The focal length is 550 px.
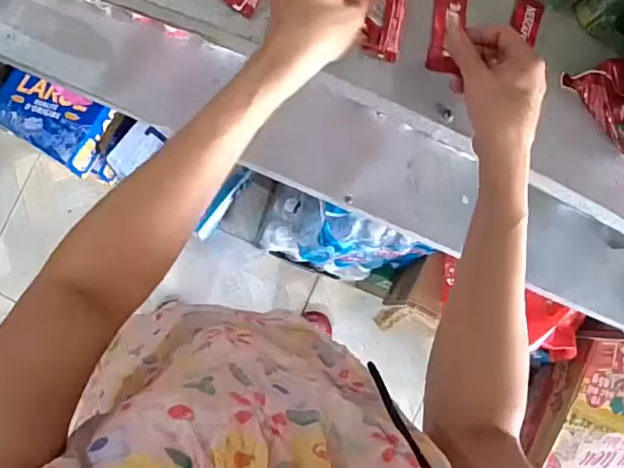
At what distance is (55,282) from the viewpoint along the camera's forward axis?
31.1cm

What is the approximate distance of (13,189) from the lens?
130.8cm

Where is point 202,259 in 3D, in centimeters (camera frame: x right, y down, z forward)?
(-27.3, 6.5, 135.5)

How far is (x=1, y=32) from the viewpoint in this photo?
0.793 meters

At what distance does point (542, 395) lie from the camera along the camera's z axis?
1380 millimetres

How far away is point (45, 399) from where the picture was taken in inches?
9.90

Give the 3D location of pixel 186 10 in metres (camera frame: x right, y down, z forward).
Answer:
(-0.106, -0.194, 0.439)

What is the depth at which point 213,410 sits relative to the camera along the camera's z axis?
253mm

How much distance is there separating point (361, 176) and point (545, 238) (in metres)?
0.389

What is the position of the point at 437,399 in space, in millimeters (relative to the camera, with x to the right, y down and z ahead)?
(100, 128, 403)

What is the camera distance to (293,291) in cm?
143.1

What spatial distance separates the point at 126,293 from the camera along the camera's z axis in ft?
1.121

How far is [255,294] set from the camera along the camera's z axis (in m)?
1.389
